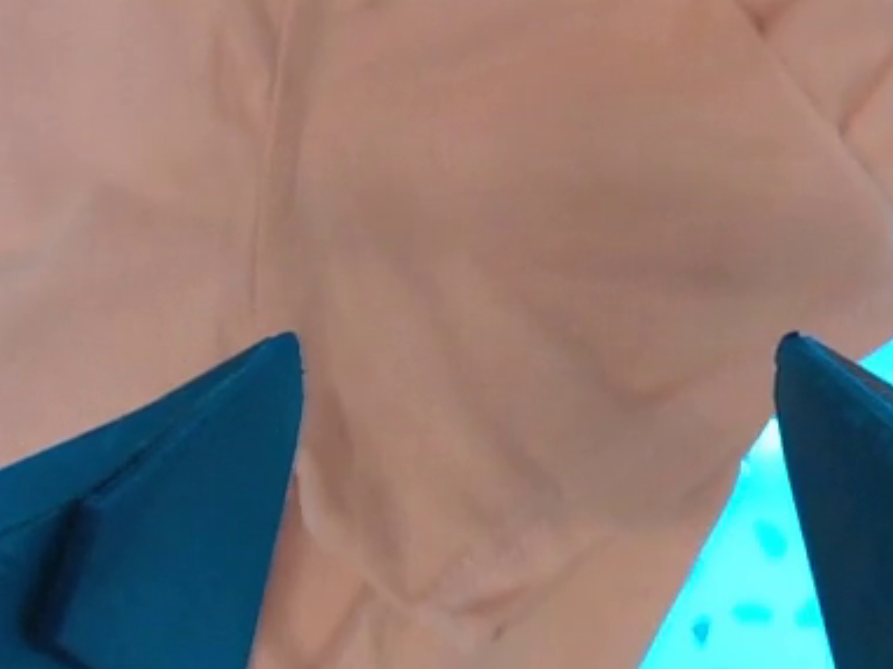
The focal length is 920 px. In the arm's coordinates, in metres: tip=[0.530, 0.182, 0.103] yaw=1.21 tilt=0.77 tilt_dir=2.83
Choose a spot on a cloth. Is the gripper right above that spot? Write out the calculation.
Cloth: at (522, 45)
Where the gripper would land: (558, 279)
Gap right in the image ≈ -0.008 m
Gap up in the image ≈ 0.059 m
Image right, in the arm's axes = (cos(yaw), sin(yaw)) = (cos(1.21), sin(1.21)) = (0.353, 0.936)
Image up, in the arm's axes = (-sin(yaw), cos(yaw)) = (-0.936, 0.353)
Move = gap right × image right + gap up × image up = -0.008 × (0.353, 0.936) + 0.059 × (-0.936, 0.353) = (-0.058, 0.013) m
New position = tip + move = (0.530, 0.182) + (-0.058, 0.013) = (0.472, 0.195) m
Length of the move = √((-0.058)² + 0.013²) = 0.059 m
Lined up (within 0.02 m)? 0.059 ≥ 0.02, so no
